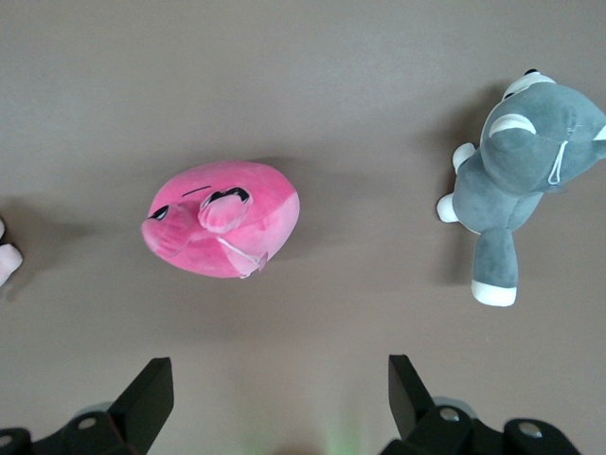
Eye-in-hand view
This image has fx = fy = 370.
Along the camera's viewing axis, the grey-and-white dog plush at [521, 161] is 37 cm out.
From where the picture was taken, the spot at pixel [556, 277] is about 57 cm away.
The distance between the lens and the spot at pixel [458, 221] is 54 cm.
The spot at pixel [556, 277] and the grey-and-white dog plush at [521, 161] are 29 cm apart.
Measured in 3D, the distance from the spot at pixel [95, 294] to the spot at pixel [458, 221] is 58 cm.
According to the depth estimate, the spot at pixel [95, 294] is 58 cm from the camera.
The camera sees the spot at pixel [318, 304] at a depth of 58 cm.
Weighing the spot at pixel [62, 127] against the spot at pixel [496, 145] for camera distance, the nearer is the spot at pixel [496, 145].
